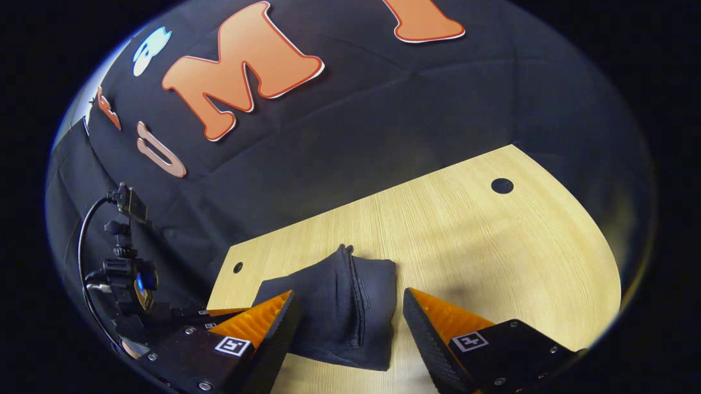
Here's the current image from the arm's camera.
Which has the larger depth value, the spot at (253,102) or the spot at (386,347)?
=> The spot at (253,102)
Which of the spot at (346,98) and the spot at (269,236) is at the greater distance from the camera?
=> The spot at (269,236)
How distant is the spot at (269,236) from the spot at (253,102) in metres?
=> Approx. 0.503 meters
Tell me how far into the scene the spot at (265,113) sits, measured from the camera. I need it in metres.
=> Approx. 0.380 meters
